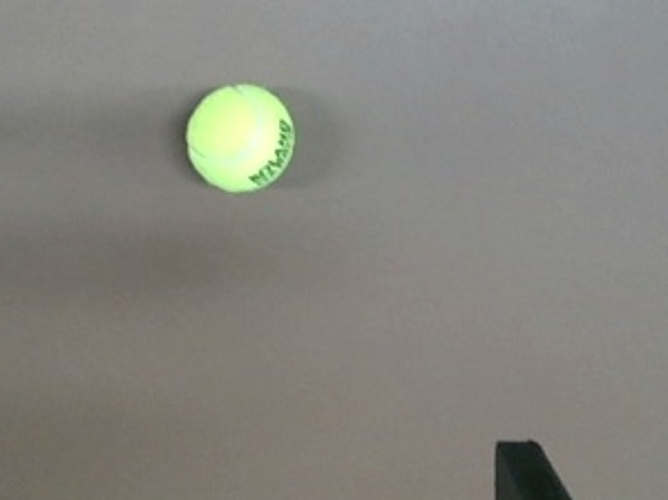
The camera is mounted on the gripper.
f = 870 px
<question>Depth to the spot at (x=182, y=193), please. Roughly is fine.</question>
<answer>Looking through the camera, the spot at (x=182, y=193) is about 586 millimeters away.</answer>
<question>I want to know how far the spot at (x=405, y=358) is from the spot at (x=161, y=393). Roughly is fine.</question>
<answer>Between the spot at (x=405, y=358) and the spot at (x=161, y=393), the distance is 175 millimeters.</answer>
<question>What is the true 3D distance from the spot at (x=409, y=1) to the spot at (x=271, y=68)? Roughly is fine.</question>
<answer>The distance of the spot at (x=409, y=1) from the spot at (x=271, y=68) is about 101 millimeters.</answer>
